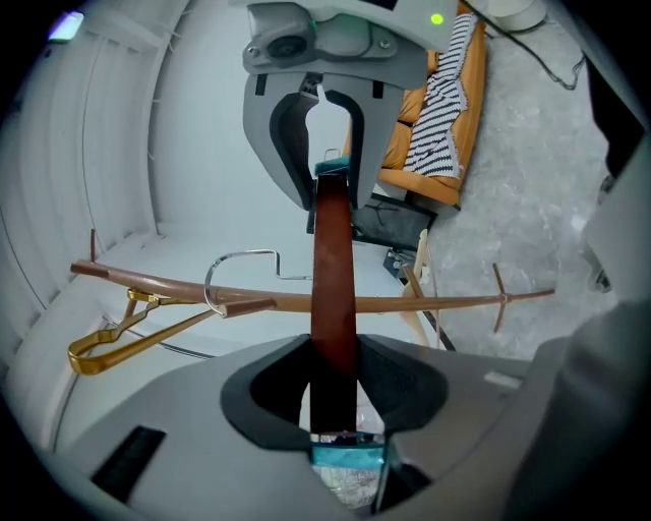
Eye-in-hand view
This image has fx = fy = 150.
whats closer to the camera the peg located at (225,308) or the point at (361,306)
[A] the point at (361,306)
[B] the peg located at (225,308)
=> B
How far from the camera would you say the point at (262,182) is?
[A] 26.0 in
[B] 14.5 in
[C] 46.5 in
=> C
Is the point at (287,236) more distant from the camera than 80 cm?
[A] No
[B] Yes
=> B
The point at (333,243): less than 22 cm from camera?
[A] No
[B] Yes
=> B
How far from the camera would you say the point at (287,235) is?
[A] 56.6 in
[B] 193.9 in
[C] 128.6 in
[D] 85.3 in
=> A
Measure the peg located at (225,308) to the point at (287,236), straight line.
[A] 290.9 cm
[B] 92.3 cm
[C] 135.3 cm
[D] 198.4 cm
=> C
